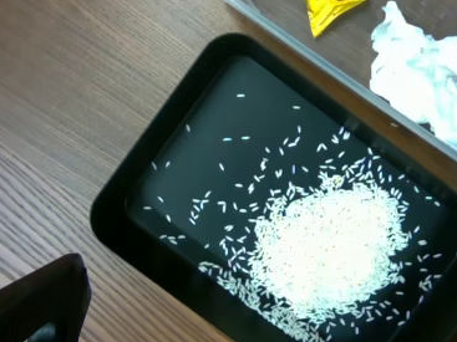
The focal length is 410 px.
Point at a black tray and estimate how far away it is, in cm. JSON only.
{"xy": [240, 96], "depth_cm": 33.0}
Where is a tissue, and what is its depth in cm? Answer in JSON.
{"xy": [420, 65], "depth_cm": 29.5}
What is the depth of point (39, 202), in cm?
33.8
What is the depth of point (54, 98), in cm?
33.5
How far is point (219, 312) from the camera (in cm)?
33.1
